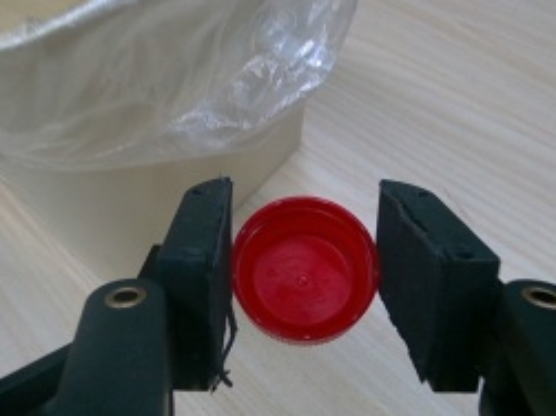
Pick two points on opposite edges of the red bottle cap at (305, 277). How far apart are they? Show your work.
Real size ≈ 2.9 cm
Edge pixels: (305, 198), (305, 344)
Size in the image = 344 - 198 = 146 px
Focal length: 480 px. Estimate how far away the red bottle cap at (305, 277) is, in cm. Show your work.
Depth = focal length × real size / size in the image = 480 × 2.9 / 146 = 9.5 cm
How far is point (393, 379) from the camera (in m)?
0.199
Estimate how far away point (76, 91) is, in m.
0.120
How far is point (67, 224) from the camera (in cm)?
19.1
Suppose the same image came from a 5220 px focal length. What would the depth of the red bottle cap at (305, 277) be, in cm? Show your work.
Depth = focal length × real size / size in the image = 5220 × 2.9 / 146 = 103.7 cm
